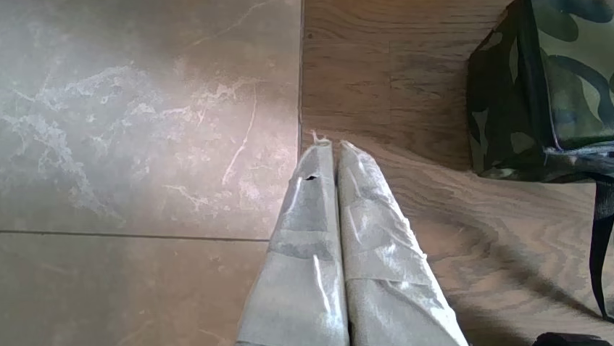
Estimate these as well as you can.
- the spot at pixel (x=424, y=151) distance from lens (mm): 691
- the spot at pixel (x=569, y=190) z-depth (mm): 684
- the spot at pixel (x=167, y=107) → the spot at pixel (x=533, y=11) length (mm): 493
